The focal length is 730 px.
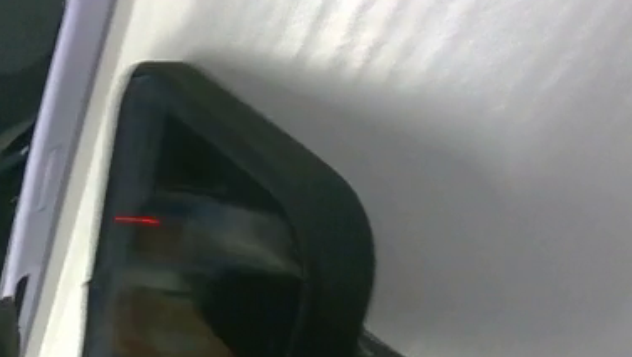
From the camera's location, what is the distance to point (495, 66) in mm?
126

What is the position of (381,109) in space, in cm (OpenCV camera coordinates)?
(1.1, -1.2, 13.5)

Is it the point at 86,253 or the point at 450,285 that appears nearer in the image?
the point at 450,285

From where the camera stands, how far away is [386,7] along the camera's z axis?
130 millimetres

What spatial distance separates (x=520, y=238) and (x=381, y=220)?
0.024m

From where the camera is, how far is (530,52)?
12.3 cm

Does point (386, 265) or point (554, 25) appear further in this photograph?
point (386, 265)

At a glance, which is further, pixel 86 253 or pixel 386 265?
pixel 86 253

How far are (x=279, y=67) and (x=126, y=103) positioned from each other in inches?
1.19

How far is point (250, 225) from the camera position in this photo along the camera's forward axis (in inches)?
4.96

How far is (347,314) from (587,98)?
4.9cm

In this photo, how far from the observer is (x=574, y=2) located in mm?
119

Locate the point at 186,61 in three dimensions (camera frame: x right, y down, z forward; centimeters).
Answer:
(-2.7, -2.4, 14.9)

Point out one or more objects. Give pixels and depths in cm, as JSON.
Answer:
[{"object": "black phone", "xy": [215, 331], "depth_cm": 13.4}]

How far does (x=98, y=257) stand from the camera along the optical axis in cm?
15.3

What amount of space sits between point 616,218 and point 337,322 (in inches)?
1.80

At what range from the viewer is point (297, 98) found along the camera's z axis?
141 millimetres

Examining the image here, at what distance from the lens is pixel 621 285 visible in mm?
126
